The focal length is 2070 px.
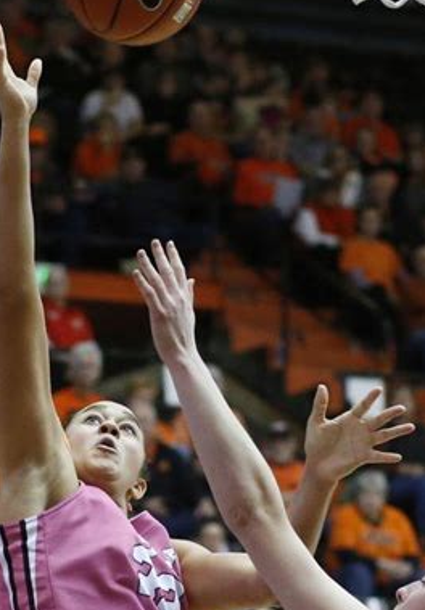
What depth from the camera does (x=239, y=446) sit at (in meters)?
3.56

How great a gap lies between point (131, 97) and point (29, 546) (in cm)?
958

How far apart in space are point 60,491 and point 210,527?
5677 millimetres

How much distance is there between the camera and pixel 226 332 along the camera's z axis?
1279cm

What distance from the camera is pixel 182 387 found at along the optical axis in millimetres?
3649

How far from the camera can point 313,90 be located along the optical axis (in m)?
14.8

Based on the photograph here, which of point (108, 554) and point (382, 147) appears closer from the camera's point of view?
point (108, 554)

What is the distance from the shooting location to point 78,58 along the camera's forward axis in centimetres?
1338

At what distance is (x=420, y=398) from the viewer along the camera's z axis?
12747 millimetres

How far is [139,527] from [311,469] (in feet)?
1.37

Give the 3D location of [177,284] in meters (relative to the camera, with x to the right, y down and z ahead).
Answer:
(-0.06, -0.04, 3.78)

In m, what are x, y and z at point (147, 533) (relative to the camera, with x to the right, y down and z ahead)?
(-0.13, 0.47, 4.21)

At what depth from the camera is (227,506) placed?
3.52m

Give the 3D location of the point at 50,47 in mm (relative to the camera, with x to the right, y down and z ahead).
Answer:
(-1035, -1648, 13381)

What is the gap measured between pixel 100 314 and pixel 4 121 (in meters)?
8.32

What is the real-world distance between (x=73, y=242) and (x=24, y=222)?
27.2ft

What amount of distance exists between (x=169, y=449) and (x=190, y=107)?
380 cm

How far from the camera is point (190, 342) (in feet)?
12.3

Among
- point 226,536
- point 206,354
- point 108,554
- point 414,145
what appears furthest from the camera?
point 414,145

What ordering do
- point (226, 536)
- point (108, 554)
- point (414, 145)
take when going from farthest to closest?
point (414, 145) → point (226, 536) → point (108, 554)

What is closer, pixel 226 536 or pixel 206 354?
pixel 226 536

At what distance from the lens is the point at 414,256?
13.2m

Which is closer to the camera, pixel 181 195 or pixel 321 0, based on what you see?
pixel 181 195
